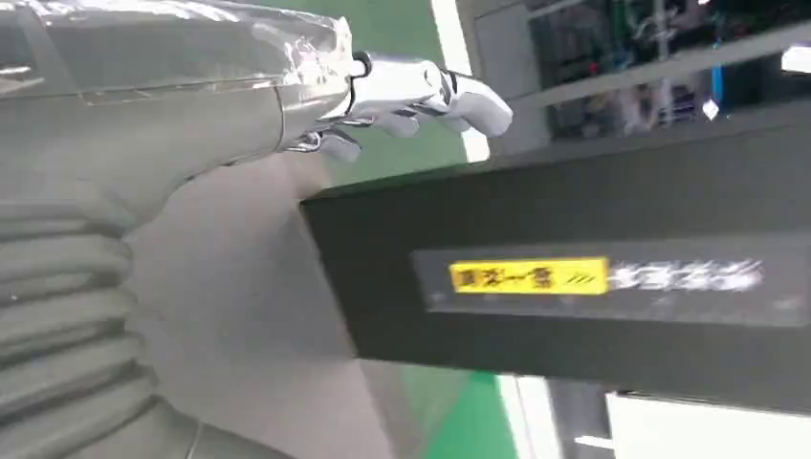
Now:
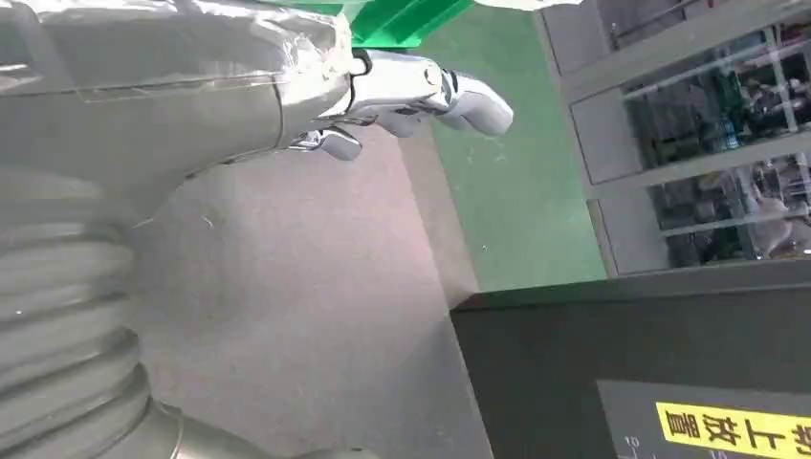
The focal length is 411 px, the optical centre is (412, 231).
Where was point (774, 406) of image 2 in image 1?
[522, 256]
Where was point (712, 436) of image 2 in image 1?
[485, 284]
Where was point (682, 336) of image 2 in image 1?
[465, 209]
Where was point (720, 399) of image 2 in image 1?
[490, 255]
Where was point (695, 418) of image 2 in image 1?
[474, 273]
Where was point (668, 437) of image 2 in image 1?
[457, 289]
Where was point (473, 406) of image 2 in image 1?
[324, 284]
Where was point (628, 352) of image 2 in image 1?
[431, 225]
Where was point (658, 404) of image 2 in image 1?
[452, 266]
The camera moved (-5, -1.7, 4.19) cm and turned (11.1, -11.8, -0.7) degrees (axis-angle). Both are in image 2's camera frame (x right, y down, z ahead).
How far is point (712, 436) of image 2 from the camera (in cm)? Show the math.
In image 1: (485, 284)
Lens distortion: small
Without the rotation = (485, 284) rotated by (-11.1, 11.8, 0.7) degrees = (582, 376)
Shift in x = 582 - 712 = -130 px
Pixels from centre = 582 - 412 = 170 px
Depth = (focal length * move right - pixels from centre * move ahead) / shift = (411 * (-5) - 170 * 4.19) / (-130) = (-2055 - 712.3) / (-130) = -2767.3 / (-130) = 21.3 cm
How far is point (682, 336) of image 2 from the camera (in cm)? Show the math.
In image 1: (465, 209)
Lens distortion: small
Without the rotation = (465, 209) rotated by (-11.1, 11.8, 0.7) degrees = (556, 291)
Shift in x = 556 - 682 = -126 px
Pixels from centre = 556 - 412 = 144 px
Depth = (focal length * move right - pixels from centre * move ahead) / shift = (411 * (-5) - 144 * 4.19) / (-126) = (-2055 - 603.36) / (-126) = -2658.36 / (-126) = 21.1 cm
